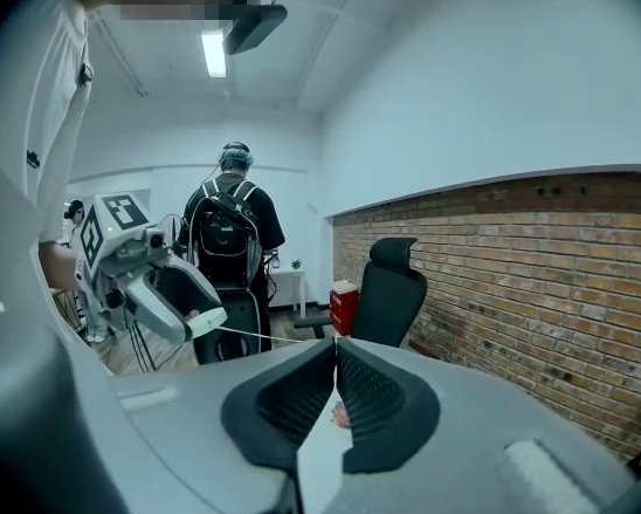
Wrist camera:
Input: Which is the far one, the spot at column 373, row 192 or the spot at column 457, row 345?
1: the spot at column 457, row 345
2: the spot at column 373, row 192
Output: 2: the spot at column 373, row 192
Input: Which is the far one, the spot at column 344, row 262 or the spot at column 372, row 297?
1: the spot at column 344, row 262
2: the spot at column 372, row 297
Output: 1: the spot at column 344, row 262
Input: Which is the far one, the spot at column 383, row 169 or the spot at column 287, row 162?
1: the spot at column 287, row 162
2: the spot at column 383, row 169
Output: 1: the spot at column 287, row 162
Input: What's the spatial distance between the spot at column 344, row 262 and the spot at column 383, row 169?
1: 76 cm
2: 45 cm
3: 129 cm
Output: 3: 129 cm
